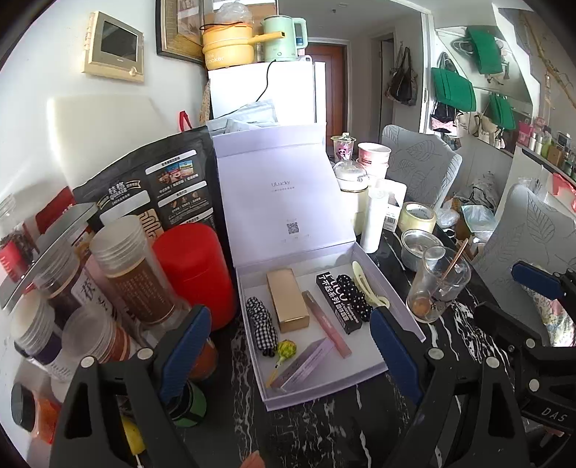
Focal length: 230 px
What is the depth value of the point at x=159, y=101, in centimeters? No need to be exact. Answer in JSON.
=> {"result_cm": 51}
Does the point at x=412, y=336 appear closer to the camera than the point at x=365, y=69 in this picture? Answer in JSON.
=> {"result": true}
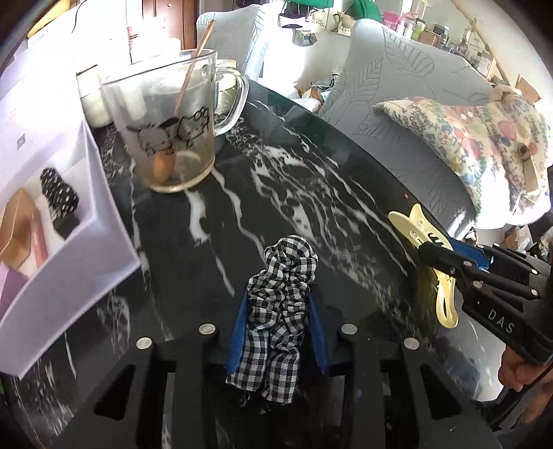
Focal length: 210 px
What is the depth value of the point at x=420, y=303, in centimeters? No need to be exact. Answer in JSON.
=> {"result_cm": 13}
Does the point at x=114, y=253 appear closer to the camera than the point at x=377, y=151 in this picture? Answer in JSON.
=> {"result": true}
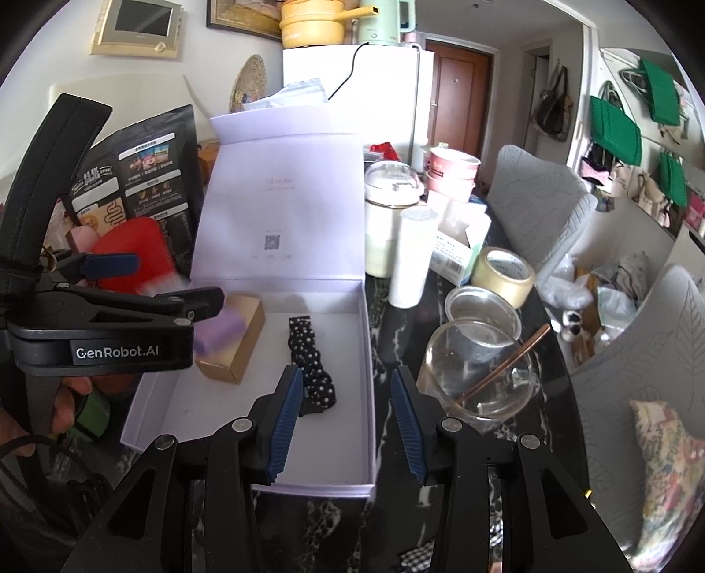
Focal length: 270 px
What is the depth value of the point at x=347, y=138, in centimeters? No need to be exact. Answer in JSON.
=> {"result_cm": 34}
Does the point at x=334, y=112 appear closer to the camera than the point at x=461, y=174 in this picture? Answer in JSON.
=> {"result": true}
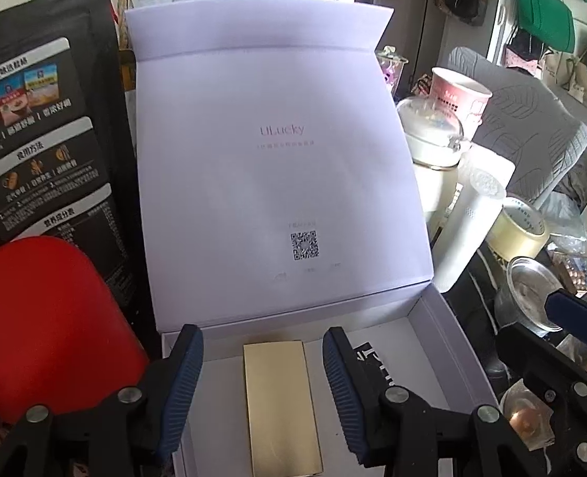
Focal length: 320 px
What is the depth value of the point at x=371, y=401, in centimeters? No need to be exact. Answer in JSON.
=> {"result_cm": 8}
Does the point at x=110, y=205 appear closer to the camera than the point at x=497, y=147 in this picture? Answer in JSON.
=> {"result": true}
